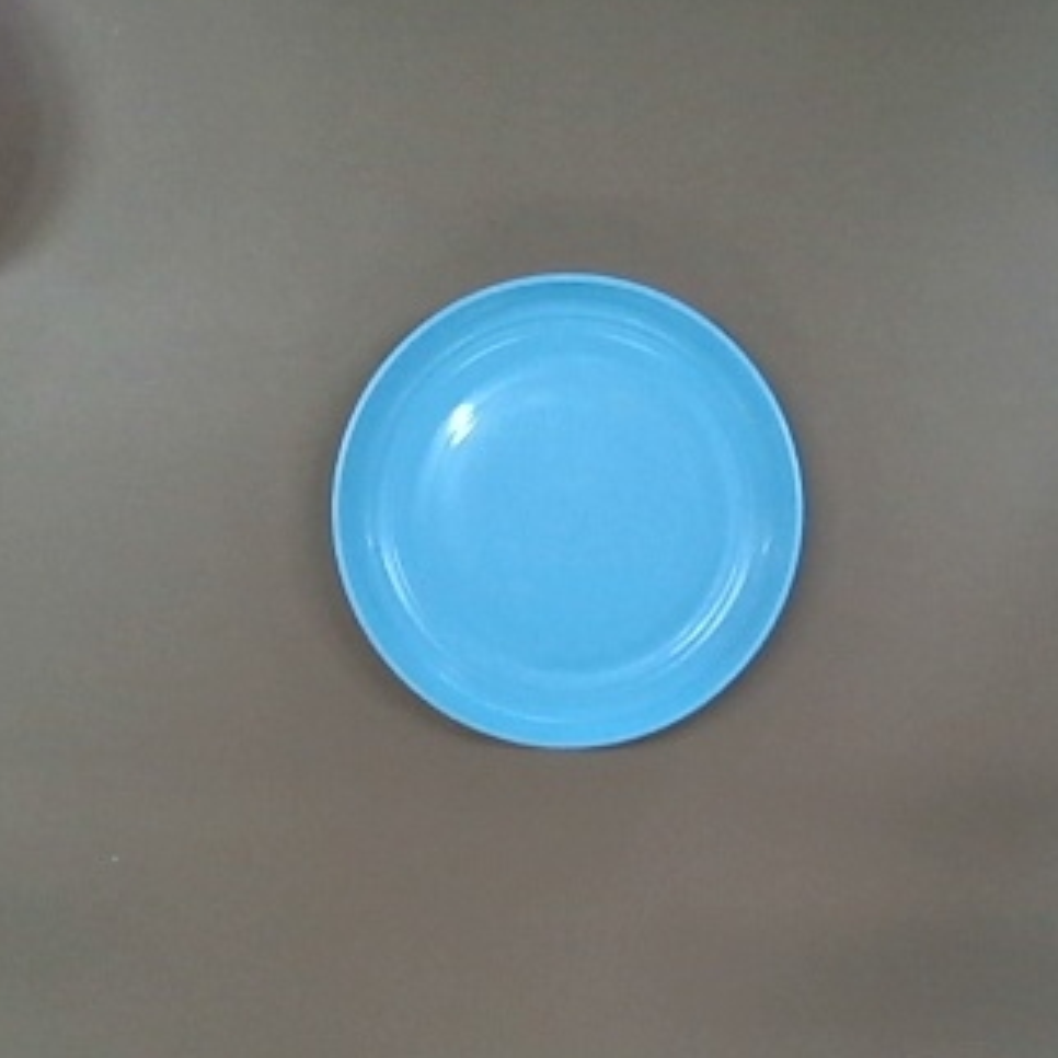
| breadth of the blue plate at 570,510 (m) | 0.200 |
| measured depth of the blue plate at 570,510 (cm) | 55.5 |
